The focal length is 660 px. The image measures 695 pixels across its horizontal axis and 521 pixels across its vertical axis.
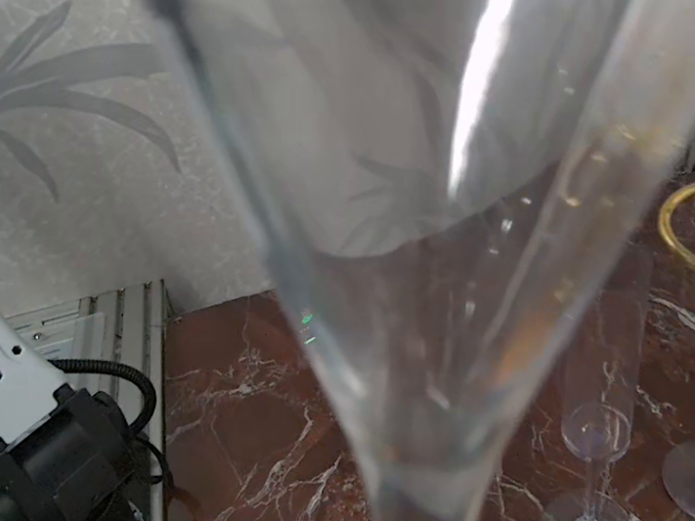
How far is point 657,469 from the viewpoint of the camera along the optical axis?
0.524 meters

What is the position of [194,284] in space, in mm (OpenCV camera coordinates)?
(-180, 25, 823)

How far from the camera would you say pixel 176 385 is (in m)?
0.676

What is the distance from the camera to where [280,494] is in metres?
0.566

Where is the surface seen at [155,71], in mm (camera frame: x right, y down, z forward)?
(-189, -180, 676)

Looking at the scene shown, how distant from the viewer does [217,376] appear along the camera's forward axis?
26.62 inches

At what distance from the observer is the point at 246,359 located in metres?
0.685

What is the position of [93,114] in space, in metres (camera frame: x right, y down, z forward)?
(-0.252, -0.140, 0.687)

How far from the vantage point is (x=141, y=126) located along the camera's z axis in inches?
27.70

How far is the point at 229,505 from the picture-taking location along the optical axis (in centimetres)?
56.5

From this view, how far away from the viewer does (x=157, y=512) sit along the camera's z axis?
1.856ft

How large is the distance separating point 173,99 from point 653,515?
0.569 metres

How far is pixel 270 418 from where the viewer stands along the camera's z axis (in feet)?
2.054
